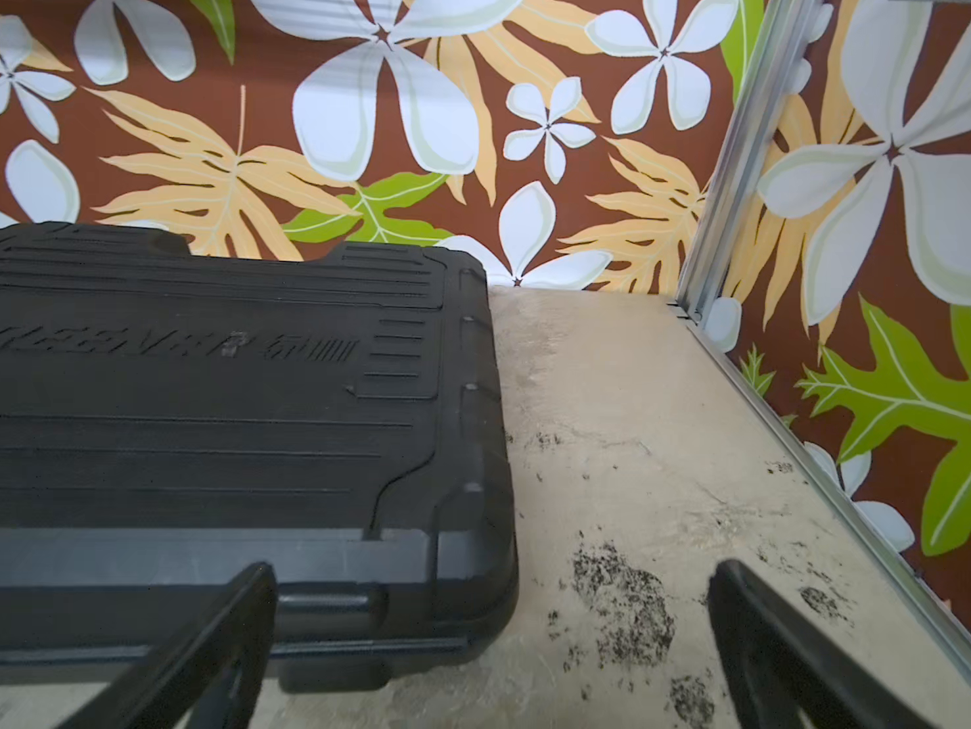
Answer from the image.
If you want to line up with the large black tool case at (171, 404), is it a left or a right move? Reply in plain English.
To grasp the large black tool case at (171, 404), the jaws have to slide left.

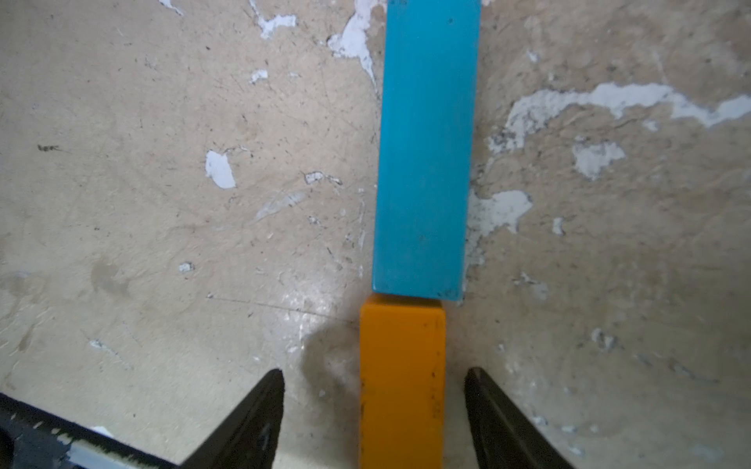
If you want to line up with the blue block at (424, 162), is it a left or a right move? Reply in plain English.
To grasp the blue block at (424, 162), the jaws have to slide right.

